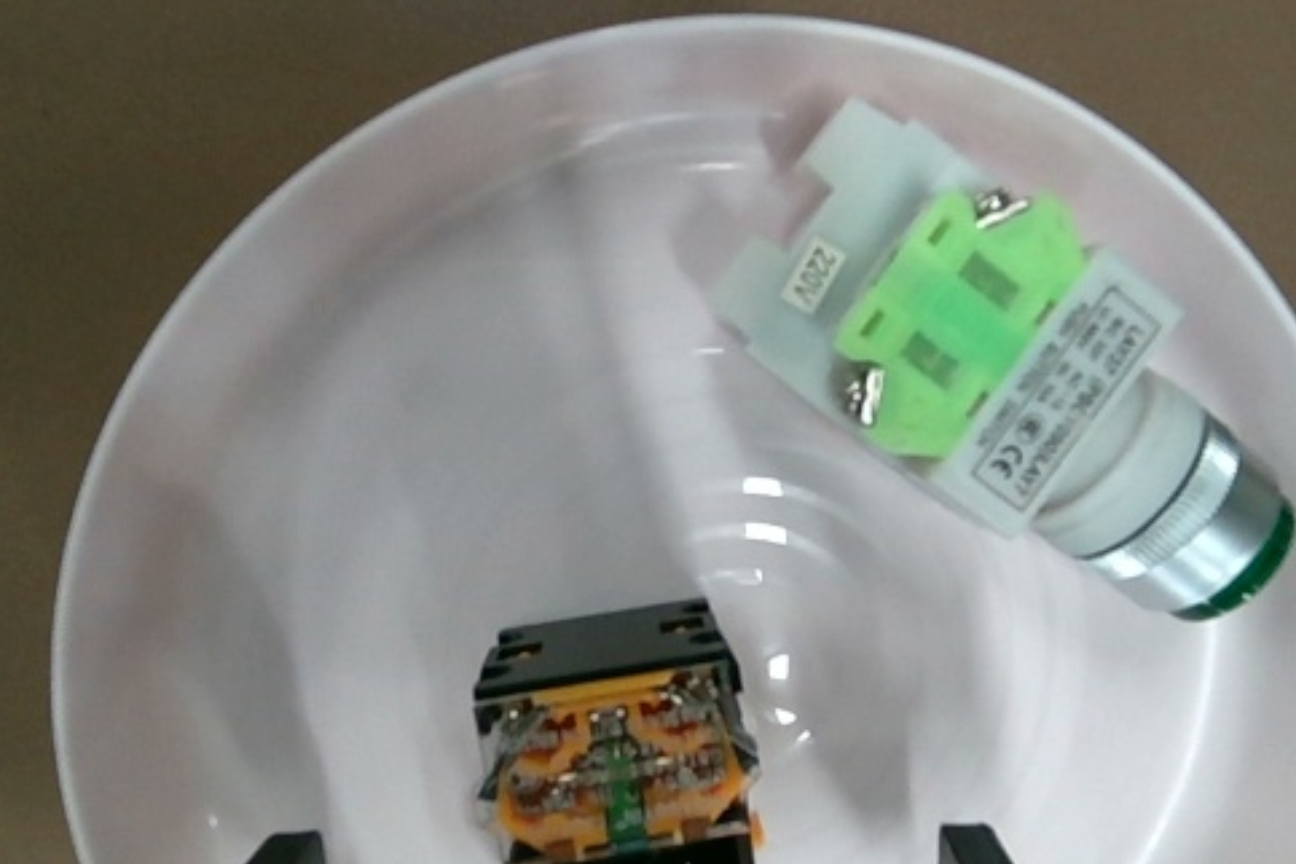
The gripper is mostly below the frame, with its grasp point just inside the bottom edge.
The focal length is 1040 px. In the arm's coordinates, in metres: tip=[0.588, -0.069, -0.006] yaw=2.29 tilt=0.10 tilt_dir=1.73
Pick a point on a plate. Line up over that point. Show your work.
Plate: pixel (446, 409)
Going straight down, the gripper lands at: (632, 846)
Gap right in the image ≈ -0.025 m
Gap up in the image ≈ 0.070 m
Image right, in the arm's axes = (cos(yaw), sin(yaw)) = (cos(2.29), sin(2.29)) = (-0.659, 0.752)
Image up, in the arm's axes = (-sin(yaw), cos(yaw)) = (-0.752, -0.659)
Move = gap right × image right + gap up × image up = -0.025 × (-0.659, 0.752) + 0.070 × (-0.752, -0.659) = (-0.036, -0.065) m
Goal = tip + move = (0.588, -0.069) + (-0.036, -0.065) = (0.552, -0.134) m
Length of the move = √((-0.036)² + (-0.065)²) = 0.074 m
Lined up to begin with (within 0.02 m)? 0.074 ≥ 0.02, so no
